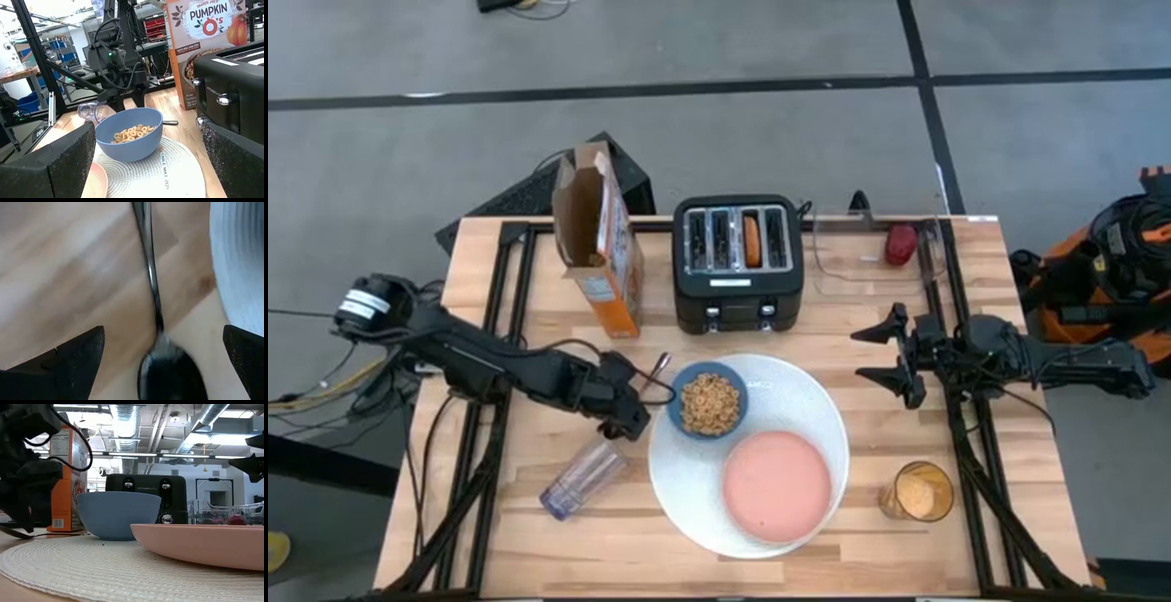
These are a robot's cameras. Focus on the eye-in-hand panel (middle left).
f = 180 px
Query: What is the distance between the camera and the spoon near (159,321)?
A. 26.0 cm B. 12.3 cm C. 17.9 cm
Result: B.
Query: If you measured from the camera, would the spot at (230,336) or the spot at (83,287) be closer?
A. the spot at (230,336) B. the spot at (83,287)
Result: A.
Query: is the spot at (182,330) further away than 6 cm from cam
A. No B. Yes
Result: B.
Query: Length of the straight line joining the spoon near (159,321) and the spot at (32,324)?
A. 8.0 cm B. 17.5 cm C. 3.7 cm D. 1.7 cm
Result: A.
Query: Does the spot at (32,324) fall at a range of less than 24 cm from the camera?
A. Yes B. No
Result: A.
